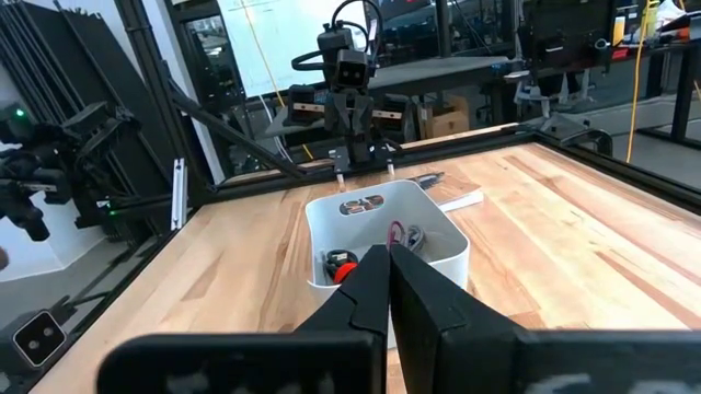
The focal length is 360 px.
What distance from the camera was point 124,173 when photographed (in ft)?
8.11

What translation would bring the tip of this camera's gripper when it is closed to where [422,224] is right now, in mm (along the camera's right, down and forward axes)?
(66, 13, 322)

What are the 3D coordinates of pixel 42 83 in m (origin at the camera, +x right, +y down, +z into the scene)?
(-2.000, -0.724, 2.241)

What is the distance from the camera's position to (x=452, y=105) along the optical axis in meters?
3.31

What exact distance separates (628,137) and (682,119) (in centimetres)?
35.9

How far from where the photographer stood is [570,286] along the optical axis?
34.3cm

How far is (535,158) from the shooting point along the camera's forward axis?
2.187 feet

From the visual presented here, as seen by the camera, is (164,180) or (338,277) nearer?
(338,277)

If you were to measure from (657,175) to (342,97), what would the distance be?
450 mm

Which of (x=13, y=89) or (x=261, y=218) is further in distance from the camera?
(x=13, y=89)

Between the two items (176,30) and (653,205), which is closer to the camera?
(653,205)

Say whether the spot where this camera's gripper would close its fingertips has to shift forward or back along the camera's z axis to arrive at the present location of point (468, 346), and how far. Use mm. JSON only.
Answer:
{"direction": "back", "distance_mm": 59}

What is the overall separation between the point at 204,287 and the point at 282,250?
4.43 inches

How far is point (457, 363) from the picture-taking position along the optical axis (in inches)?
2.10

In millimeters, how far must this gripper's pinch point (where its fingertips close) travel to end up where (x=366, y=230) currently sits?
360

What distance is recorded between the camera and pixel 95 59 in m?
2.44

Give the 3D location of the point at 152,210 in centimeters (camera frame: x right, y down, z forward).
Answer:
(-44.9, 2.7, 77.6)

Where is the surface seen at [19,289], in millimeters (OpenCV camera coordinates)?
(-2176, 584, 2276)

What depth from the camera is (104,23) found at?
2.60 meters

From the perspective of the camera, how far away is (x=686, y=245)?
36.5 centimetres

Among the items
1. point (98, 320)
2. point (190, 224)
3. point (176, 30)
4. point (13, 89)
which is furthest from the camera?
point (176, 30)

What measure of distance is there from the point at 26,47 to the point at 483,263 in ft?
9.72

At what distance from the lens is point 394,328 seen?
9.4cm

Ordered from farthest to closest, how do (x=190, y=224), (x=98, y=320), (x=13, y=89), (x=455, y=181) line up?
(x=13, y=89), (x=190, y=224), (x=455, y=181), (x=98, y=320)

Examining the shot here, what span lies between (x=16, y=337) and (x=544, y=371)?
1.690 feet

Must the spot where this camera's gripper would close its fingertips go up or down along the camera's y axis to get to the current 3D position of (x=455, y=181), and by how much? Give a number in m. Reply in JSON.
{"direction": "up", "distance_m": 0.048}

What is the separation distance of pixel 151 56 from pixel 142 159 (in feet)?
7.68
